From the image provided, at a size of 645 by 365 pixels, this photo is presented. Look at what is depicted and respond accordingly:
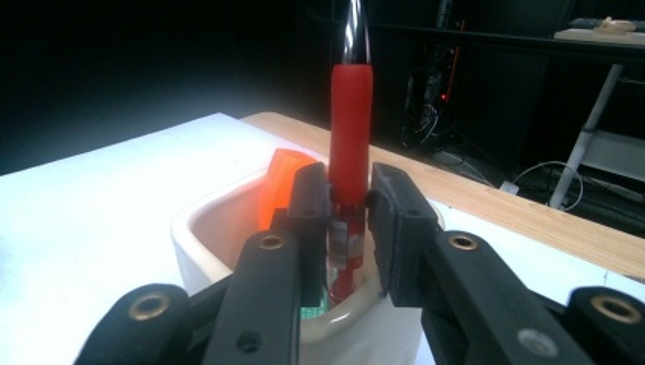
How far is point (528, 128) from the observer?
136.5cm

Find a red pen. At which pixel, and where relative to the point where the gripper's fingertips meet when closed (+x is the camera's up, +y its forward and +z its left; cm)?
[350,133], offset (2.0, -2.2, 0.1)

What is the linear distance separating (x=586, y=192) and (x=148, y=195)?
189.4cm

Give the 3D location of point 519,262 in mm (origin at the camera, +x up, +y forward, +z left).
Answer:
(-61, 250, -150)

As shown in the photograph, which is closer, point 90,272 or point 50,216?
point 90,272

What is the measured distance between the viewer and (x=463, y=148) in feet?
5.815

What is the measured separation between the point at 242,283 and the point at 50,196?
37.5 centimetres

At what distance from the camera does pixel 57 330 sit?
0.202m

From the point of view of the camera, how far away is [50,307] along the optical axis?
0.709 feet

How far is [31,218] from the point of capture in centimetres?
30.0

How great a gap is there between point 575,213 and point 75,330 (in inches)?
69.41

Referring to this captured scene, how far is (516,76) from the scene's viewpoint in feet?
4.462

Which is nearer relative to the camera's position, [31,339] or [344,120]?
[344,120]

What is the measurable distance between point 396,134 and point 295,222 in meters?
1.472

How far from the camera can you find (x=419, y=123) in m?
1.751

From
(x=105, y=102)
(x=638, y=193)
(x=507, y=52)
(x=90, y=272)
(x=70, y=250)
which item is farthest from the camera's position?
(x=638, y=193)

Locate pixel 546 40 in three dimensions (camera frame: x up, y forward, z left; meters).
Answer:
(0.336, 0.775, -0.532)

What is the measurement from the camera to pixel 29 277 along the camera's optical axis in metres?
0.238
